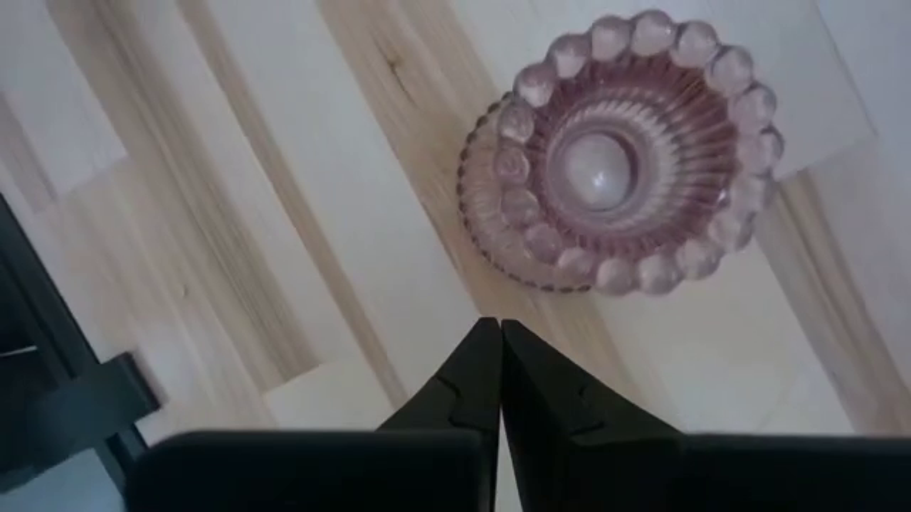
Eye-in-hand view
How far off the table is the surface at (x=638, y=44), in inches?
3.3 in
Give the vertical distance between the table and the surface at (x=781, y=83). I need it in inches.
0.0 in
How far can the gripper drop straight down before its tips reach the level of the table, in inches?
1.9 in
